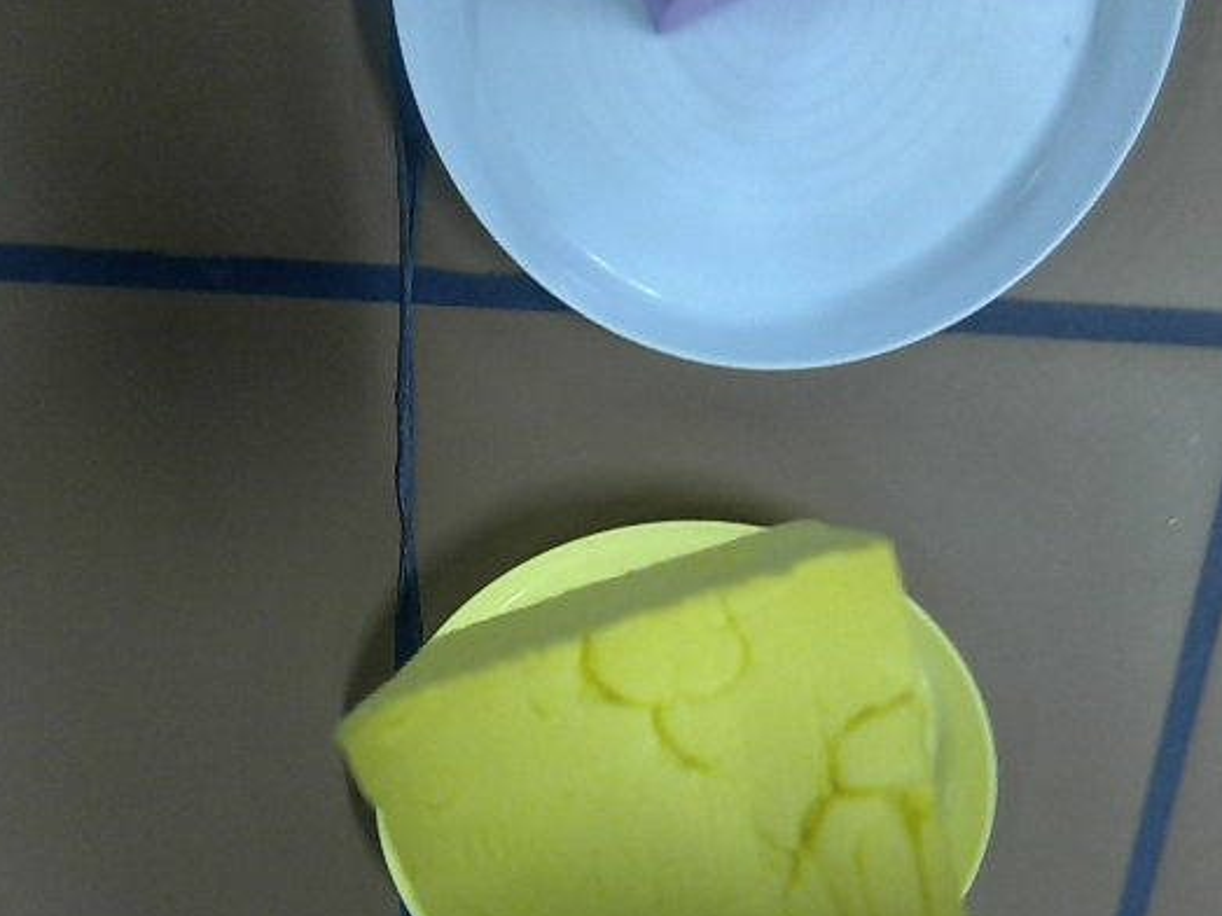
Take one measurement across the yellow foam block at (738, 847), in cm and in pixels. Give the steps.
True size ≈ 5.6 cm
Edges: (424, 911), (935, 807)
Size in pixels = √((935 − 424)² + (911 − 807)²) = 521 px
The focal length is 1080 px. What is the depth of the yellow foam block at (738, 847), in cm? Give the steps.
Distance = focal length × true size ÷ size in pixels = 1080 × 5.6 ÷ 521 = 11.6 cm
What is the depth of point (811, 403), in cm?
31.9
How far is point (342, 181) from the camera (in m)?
0.295
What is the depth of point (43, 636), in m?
0.342
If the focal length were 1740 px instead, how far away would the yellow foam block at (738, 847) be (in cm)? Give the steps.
Distance = focal length × true size ÷ size in pixels = 1740 × 5.6 ÷ 521 = 18.7 cm
